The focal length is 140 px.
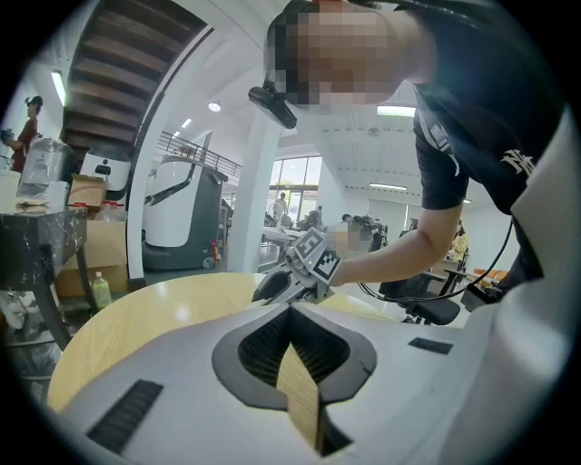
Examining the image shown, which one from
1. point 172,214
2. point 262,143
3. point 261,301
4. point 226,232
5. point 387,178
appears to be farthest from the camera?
point 387,178

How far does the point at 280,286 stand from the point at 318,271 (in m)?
0.110

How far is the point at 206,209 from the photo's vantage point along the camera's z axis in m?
1.210

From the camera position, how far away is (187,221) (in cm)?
106.1

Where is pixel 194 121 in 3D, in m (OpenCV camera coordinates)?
(-4.338, -5.022, 4.418)

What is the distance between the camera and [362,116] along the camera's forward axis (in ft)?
5.756

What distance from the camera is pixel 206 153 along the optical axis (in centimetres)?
540.9

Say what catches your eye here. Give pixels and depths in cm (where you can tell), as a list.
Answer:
- staircase (119, 73)
- grey machine (182, 212): 101.8 cm
- black office chair (433, 311)

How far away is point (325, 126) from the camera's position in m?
2.255

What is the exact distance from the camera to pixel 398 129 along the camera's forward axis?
173.7 cm

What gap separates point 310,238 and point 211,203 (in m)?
1.318

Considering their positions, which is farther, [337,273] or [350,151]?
[350,151]

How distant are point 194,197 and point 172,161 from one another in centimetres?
38.2

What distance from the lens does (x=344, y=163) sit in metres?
3.651

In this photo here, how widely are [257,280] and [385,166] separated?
14.304 feet

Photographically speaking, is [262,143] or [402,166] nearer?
[262,143]

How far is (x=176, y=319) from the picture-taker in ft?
0.548

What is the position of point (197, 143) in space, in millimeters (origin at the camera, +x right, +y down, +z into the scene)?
(-4533, -4341, 5215)
